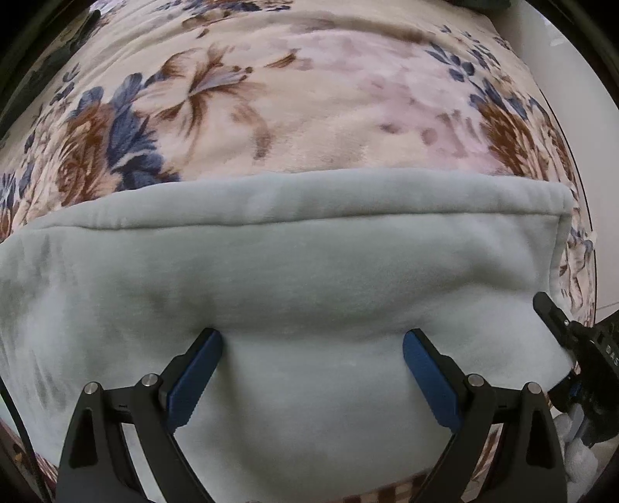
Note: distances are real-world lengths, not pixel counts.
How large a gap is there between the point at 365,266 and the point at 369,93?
4.63 inches

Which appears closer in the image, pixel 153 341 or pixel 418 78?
pixel 153 341

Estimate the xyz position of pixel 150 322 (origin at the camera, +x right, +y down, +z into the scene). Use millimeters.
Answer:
(-80, 30, 95)

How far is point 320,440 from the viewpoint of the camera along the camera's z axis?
0.314ft

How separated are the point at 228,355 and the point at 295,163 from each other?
0.331 ft

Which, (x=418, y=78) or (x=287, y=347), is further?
(x=418, y=78)

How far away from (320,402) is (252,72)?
205 millimetres

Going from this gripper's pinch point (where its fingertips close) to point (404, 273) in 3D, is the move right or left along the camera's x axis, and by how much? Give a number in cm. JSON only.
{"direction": "right", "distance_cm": 4.3}

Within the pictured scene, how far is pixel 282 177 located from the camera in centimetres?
10.3

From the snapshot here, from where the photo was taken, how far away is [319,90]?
12.1 cm

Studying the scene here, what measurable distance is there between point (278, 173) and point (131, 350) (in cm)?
12.5

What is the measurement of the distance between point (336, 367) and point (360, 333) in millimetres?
20

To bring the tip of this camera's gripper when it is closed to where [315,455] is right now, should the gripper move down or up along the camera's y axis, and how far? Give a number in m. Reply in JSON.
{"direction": "down", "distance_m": 0.067}

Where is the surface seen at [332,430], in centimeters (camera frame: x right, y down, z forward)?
(1.1, 8.5, 9.7)

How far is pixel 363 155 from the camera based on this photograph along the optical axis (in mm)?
118

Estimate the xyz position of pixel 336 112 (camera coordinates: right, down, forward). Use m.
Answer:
(0.015, -0.090, 0.120)

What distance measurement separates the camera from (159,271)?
0.092 meters

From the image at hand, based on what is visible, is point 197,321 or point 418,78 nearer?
point 197,321

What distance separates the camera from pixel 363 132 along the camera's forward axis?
12.0 cm

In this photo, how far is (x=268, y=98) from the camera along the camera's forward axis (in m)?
0.118

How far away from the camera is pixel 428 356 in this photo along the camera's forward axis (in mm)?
82

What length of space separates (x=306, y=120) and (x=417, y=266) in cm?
10.0

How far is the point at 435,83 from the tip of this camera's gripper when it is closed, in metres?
0.211

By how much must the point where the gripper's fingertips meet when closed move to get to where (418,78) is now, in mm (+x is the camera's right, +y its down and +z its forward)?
(87, -183, 0)

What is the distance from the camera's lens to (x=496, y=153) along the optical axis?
12.9 cm
